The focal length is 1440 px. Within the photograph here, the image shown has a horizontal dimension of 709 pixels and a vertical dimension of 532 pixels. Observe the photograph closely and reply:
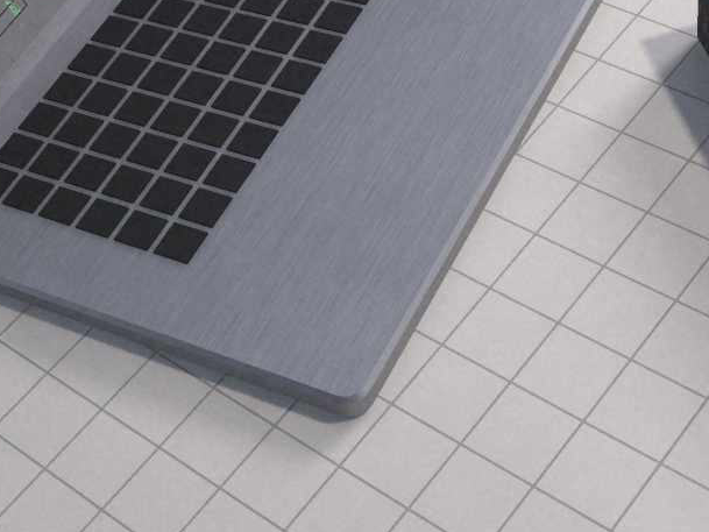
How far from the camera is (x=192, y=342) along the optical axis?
20.86 inches

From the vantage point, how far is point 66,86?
2.057ft

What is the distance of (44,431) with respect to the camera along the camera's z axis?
53.1 centimetres

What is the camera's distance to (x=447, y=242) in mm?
539

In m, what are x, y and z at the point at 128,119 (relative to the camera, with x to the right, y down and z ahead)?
(-0.095, -0.062, 0.608)

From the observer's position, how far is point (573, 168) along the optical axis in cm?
56.7

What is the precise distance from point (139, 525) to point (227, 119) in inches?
7.14

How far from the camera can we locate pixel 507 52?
596mm

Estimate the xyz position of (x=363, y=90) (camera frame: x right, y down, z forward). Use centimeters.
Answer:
(0.4, -7.3, 59.6)

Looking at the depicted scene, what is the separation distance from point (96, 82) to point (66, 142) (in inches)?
1.43

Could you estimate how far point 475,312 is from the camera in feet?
1.746

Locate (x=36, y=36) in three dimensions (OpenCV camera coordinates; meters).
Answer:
(-0.141, -0.102, 0.640)

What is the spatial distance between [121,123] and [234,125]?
5.1cm

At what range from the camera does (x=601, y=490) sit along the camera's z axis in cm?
47.9

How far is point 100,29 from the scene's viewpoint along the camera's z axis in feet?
2.123
